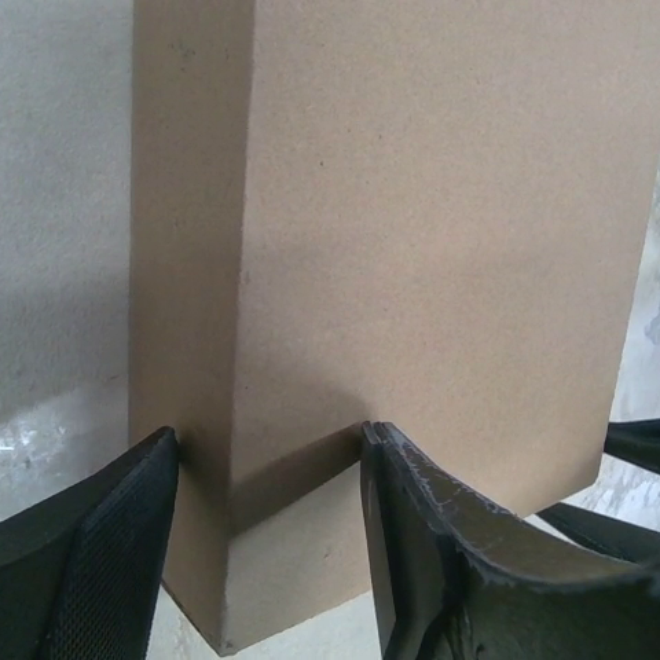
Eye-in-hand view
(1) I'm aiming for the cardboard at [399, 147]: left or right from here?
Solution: The answer is right.
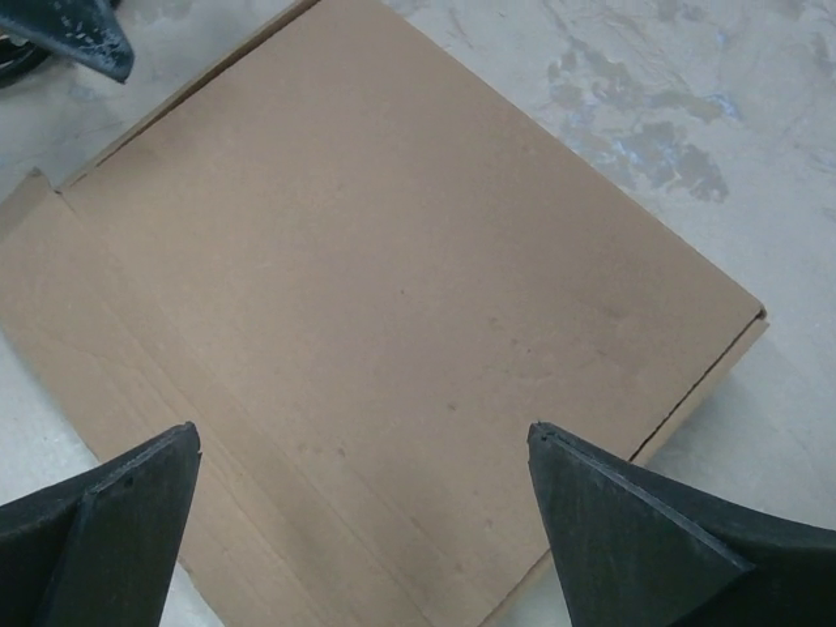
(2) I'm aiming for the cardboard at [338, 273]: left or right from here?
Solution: The answer is left.
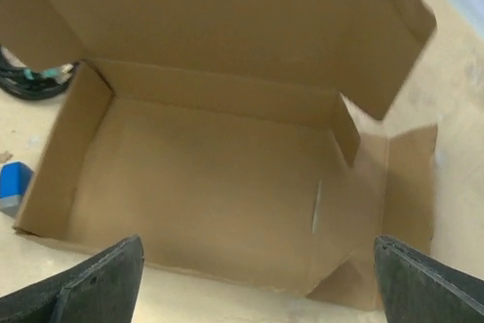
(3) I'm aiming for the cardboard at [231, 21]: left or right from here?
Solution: The answer is left.
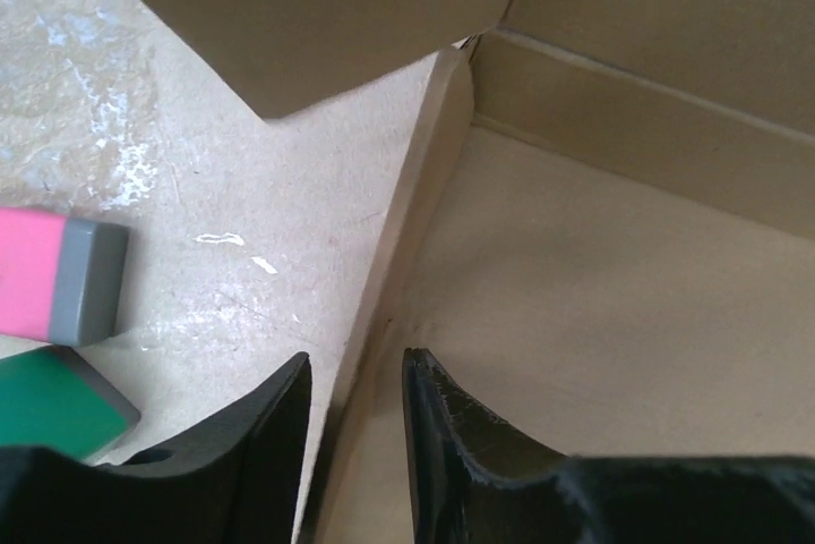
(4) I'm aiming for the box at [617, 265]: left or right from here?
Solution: The answer is right.
